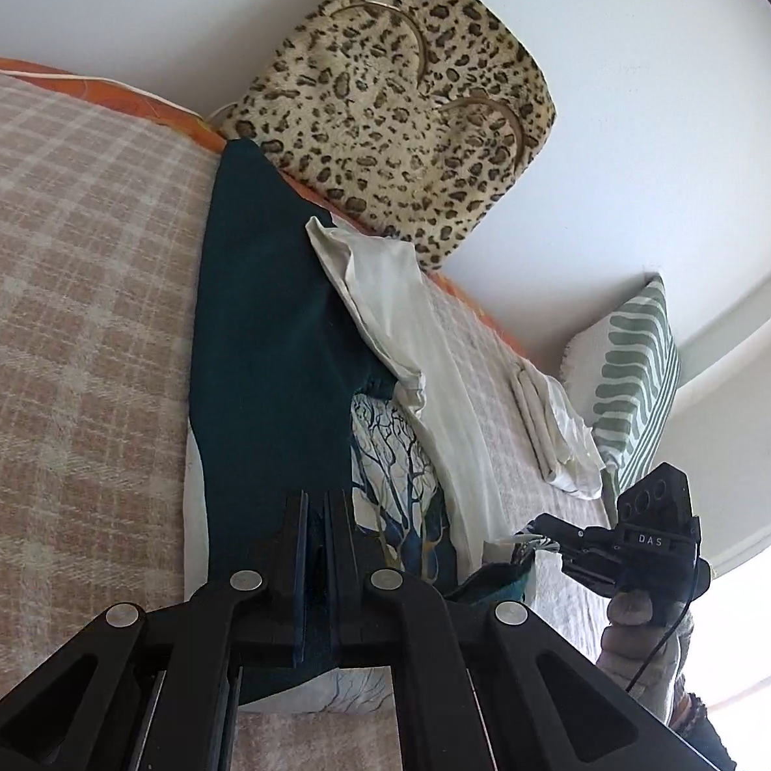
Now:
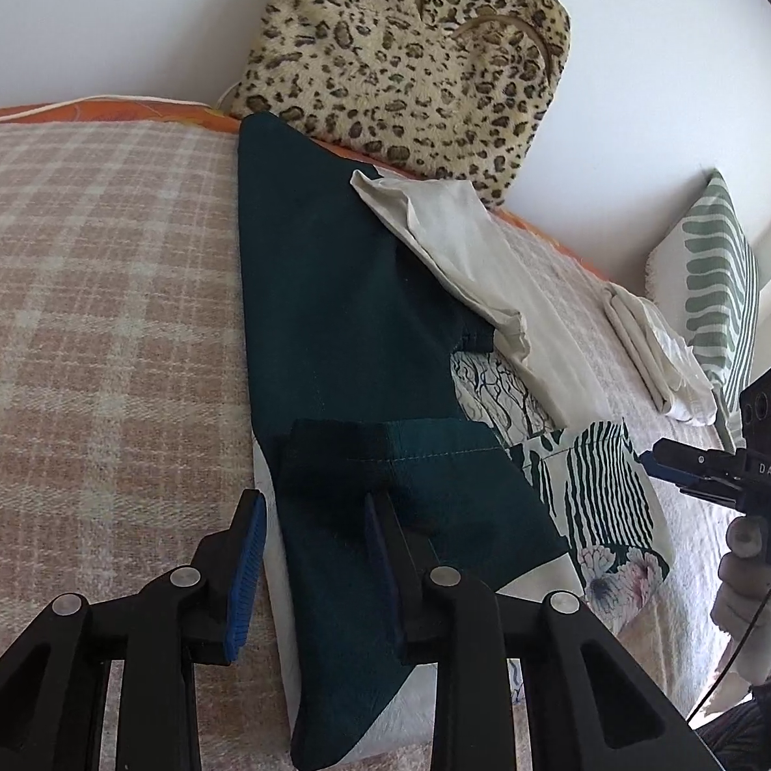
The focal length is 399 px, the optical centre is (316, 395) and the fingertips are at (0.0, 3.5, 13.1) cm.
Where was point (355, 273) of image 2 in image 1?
[289, 310]
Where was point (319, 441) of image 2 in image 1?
[240, 444]
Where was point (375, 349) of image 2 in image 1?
[292, 378]
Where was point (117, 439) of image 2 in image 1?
[76, 408]
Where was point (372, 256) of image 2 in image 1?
[307, 296]
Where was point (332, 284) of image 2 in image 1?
[268, 315]
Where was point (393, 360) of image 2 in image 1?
[305, 389]
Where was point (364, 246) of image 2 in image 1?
[302, 286]
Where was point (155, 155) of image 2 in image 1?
[145, 157]
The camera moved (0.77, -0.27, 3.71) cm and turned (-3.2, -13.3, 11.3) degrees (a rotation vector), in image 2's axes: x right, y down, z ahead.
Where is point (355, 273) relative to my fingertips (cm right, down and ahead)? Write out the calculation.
Match in image 1: (289, 310)
Lens distortion: too large to triangulate
Estimated depth ≈ 21.0 cm
Right of the camera ≈ 2.1 cm
Down from the camera ≈ -6.7 cm
From the fingertips = (right, down, depth) - fingertips = (2.1, -6.7, 21.0) - (0.0, 3.5, 13.1) = (2.1, -10.2, 7.9) cm
Would the fingertips close on that exact spot? no
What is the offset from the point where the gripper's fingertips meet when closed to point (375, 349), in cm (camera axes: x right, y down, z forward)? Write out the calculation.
Match in image 1: (292, 378)
Lens distortion: small
Corrected for the turn = (292, 378) rotated by (3.2, 13.3, -11.3) degrees = (380, 351)
Shift in x = 380 - 375 = 5 px, too small to triangulate
Estimated depth ≈ 17.7 cm
Right of the camera = (x - centre x) · depth / focal length = (375 - 316) · 17.7 / 399 = 2.6 cm
Down from the camera = (y - centre y) · depth / focal length = (349 - 395) · 17.7 / 399 = -2.0 cm
From the fingertips = (right, down, depth) - fingertips = (2.6, -2.0, 17.7) - (0.0, 3.5, 13.1) = (2.6, -5.5, 4.6) cm
Would the fingertips close on that exact spot? no
